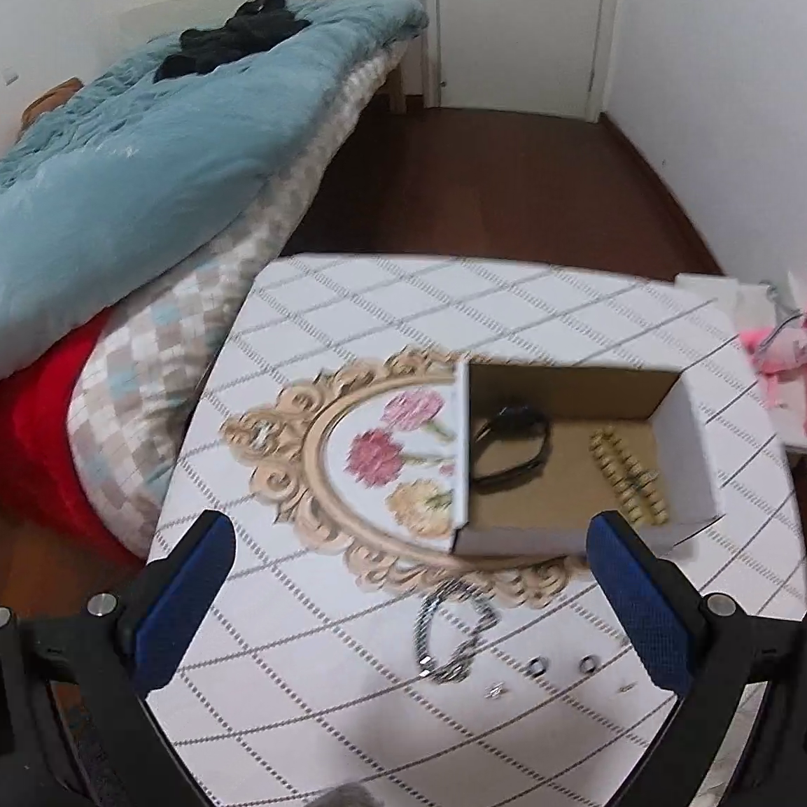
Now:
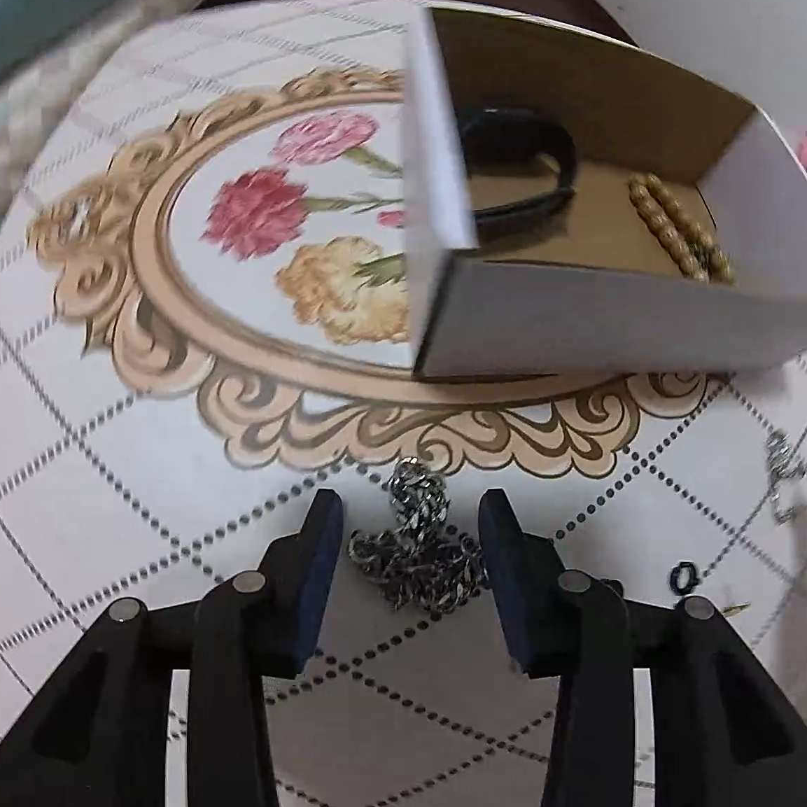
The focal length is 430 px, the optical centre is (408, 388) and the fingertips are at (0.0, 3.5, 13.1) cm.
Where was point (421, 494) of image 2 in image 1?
[448, 609]
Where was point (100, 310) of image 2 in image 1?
[285, 499]
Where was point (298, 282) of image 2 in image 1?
[397, 504]
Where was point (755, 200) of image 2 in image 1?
[676, 437]
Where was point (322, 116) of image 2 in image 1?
[411, 392]
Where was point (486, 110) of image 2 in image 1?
[499, 412]
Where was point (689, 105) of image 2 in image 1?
[632, 383]
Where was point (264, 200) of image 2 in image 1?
[379, 452]
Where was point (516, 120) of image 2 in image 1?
[516, 413]
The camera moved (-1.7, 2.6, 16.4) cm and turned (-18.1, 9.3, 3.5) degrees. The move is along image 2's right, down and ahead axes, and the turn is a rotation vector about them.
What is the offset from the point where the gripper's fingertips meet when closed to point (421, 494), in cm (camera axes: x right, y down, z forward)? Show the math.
In image 1: (448, 609)
Lens distortion: too large to triangulate
Depth ≈ 13.1 cm
Right of the camera = (x − centre x) × depth / focal length = (421 − 408) × 13.1 / 430 = 0.4 cm
Down from the camera = (y − centre y) × depth / focal length = (494 − 388) × 13.1 / 430 = 3.2 cm
From the fingertips = (right, down, depth) − fingertips = (0.4, 3.2, 13.1) − (0.0, 3.5, 13.1) = (0.4, -0.3, 0.0) cm
Would closing now pinch that exact spot? yes
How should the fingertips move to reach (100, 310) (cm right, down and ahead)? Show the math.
In image 1: (285, 499)
Lens distortion: too large to triangulate
Depth ≈ 13.9 cm
Right of the camera ≈ -12.4 cm
Down from the camera ≈ -3.2 cm
From the fingertips = (right, down, depth) − fingertips = (-12.4, -3.2, 13.9) − (0.0, 3.5, 13.1) = (-12.4, -6.7, 0.8) cm
Would closing now pinch that exact spot? no
